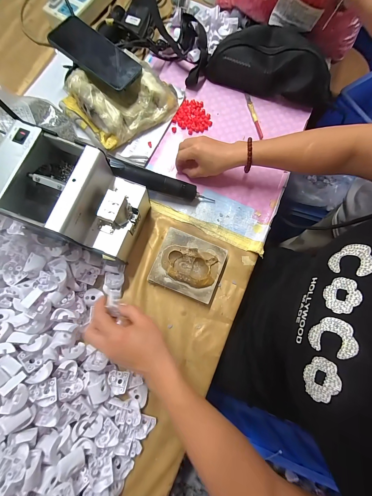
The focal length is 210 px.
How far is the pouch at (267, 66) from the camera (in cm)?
47.2
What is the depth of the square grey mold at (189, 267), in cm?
38.9
